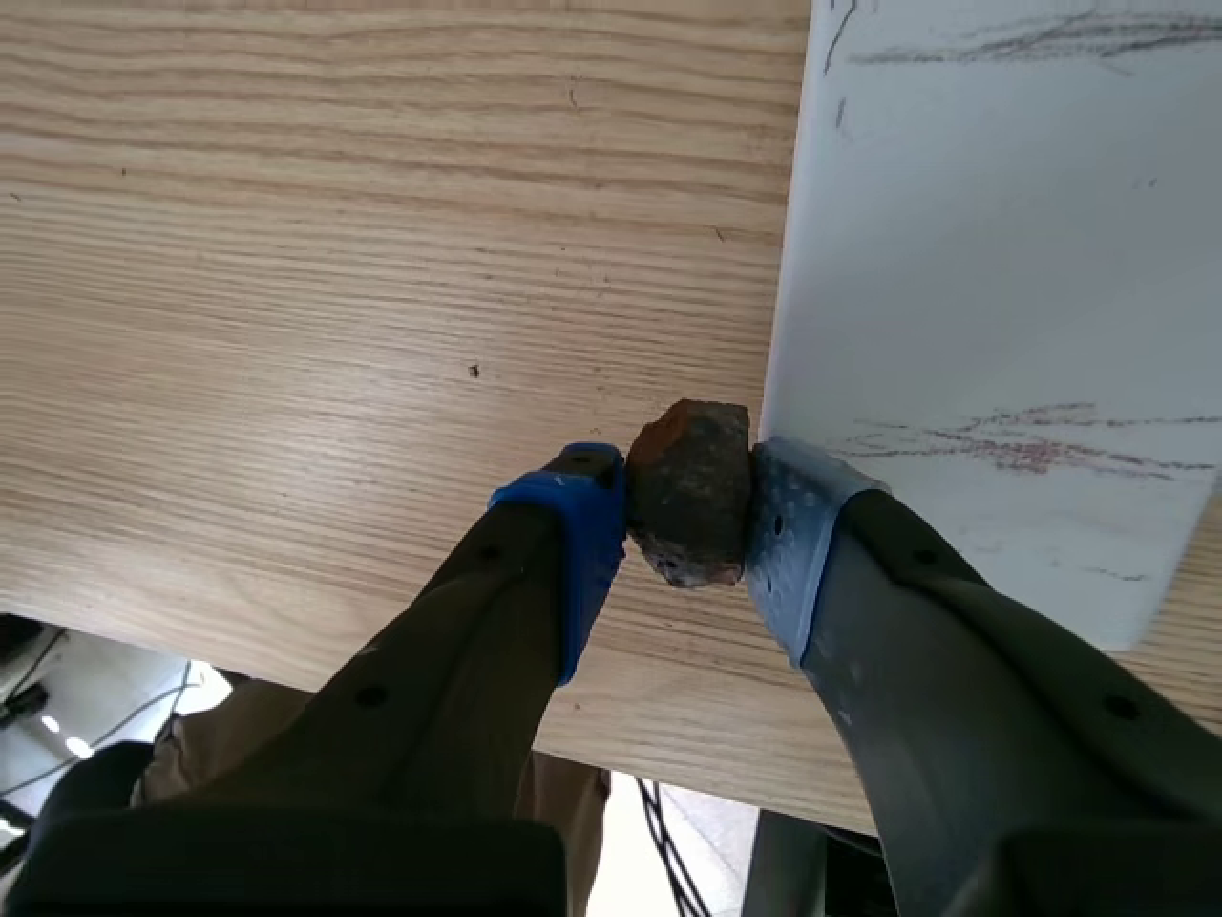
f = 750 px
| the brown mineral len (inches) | 1.3 |
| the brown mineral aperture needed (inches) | 0.8 |
